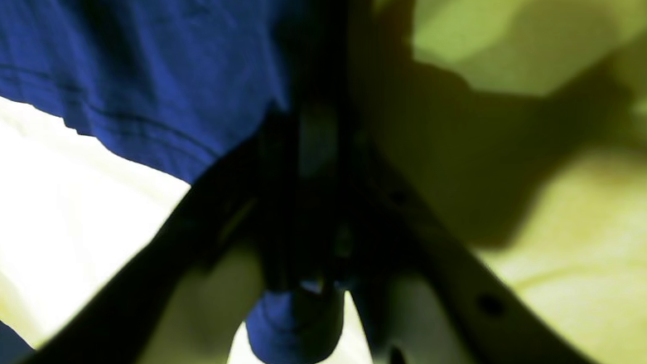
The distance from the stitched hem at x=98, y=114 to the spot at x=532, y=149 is 15.0 cm.
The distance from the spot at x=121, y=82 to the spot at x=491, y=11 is 12.2 cm.
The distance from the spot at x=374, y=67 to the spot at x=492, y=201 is 4.4 cm.
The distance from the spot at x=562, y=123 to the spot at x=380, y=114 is 4.1 cm.
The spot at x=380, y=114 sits 11.5 cm from the camera.
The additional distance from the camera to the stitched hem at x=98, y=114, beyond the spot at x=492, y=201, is 5.6 cm.
